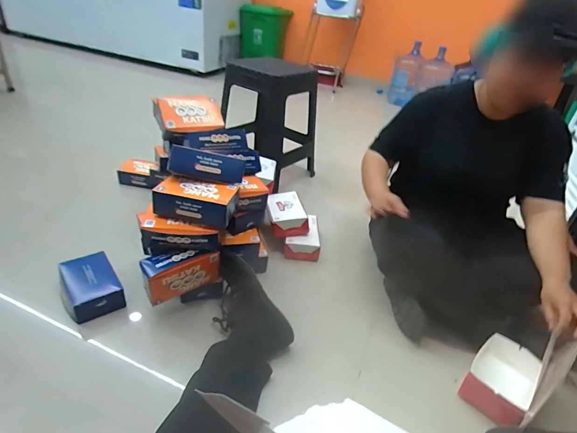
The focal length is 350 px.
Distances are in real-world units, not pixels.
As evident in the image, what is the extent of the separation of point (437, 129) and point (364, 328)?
57.9 centimetres

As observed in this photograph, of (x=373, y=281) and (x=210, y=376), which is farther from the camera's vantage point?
(x=373, y=281)

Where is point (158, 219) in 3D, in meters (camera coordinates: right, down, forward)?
(-0.299, 0.008, 0.797)

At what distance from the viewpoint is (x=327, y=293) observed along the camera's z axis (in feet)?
3.355

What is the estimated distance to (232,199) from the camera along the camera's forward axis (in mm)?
826

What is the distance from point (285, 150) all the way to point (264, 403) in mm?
975

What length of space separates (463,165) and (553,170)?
0.716 feet

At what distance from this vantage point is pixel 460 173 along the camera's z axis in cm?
97.9

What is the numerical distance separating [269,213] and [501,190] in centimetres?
67.7

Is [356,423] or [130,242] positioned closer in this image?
[356,423]

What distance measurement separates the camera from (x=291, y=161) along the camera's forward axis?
1.483 metres

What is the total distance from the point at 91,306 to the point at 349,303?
0.660 metres

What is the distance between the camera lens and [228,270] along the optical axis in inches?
36.38

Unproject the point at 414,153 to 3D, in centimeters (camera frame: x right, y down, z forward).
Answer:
(36.1, -18.1, 99.1)

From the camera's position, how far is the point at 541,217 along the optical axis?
893mm

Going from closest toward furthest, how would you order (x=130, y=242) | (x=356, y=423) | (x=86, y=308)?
1. (x=356, y=423)
2. (x=86, y=308)
3. (x=130, y=242)

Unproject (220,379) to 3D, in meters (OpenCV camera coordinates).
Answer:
(-0.140, 0.335, 0.715)

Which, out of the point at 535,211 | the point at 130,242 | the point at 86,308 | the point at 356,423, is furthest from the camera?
the point at 130,242

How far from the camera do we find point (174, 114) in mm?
997

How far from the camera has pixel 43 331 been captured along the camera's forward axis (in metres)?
0.982

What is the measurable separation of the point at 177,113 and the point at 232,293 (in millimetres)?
541

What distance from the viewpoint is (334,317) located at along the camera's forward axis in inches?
37.34

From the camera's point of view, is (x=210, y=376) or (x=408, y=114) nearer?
(x=210, y=376)
